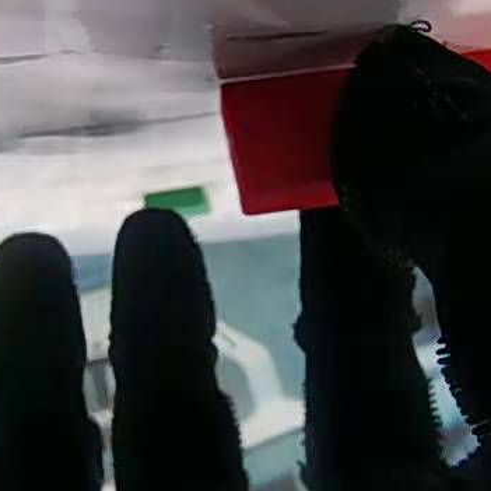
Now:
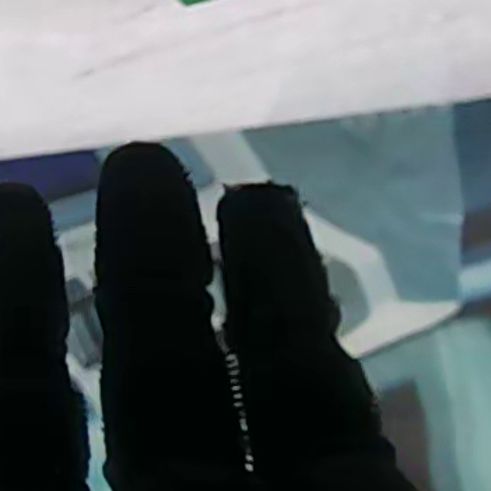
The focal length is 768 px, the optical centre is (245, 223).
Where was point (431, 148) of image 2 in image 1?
hidden
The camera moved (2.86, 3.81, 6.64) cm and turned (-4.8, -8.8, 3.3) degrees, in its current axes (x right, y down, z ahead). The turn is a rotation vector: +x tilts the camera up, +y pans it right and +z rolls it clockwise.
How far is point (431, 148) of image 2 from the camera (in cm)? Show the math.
Same point in image 1: hidden, so can't triangulate
Depth ≈ 87.8 cm
